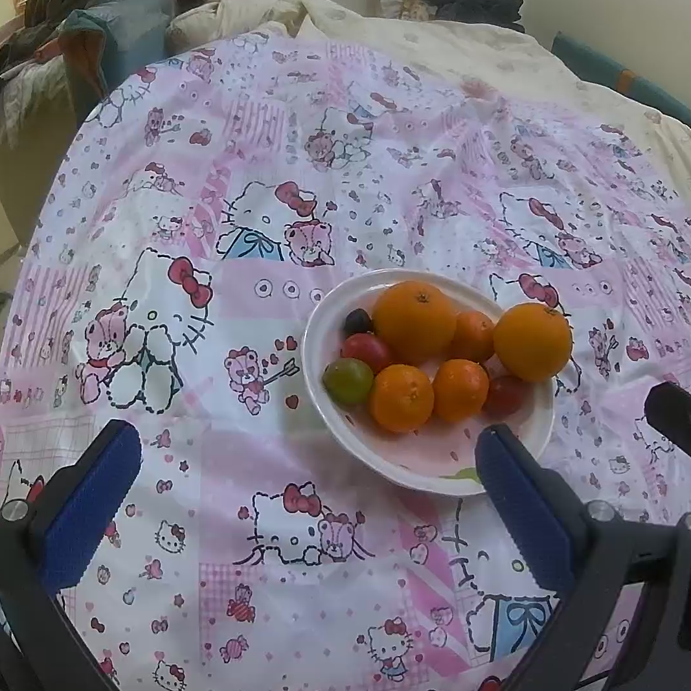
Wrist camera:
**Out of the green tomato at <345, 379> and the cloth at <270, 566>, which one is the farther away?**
The green tomato.

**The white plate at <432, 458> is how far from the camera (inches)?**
9 in.

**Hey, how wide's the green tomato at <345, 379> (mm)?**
31 mm.

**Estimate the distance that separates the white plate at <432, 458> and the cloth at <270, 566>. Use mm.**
124 mm.

